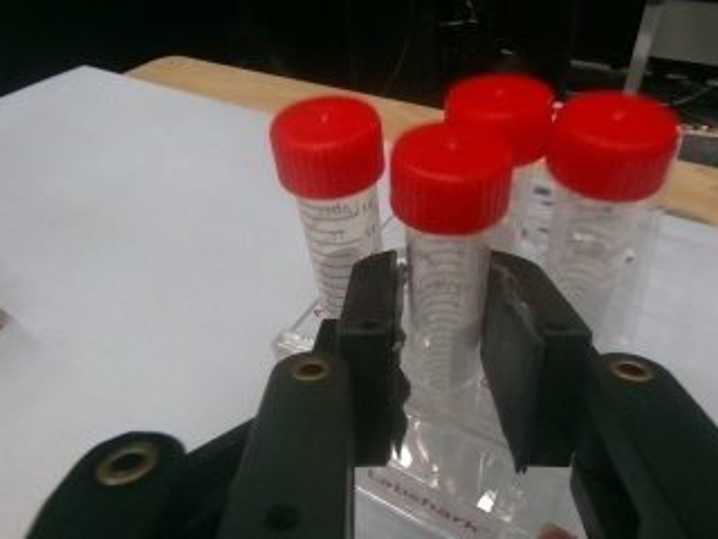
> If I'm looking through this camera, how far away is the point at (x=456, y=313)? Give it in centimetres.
about 8.3 cm
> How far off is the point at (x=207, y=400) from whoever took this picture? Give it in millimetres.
about 200 mm
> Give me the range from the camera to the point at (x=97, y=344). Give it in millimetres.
about 229 mm
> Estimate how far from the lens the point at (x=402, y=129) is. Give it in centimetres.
about 38.9 cm
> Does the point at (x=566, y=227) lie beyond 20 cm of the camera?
no
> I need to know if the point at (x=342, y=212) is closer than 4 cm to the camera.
no
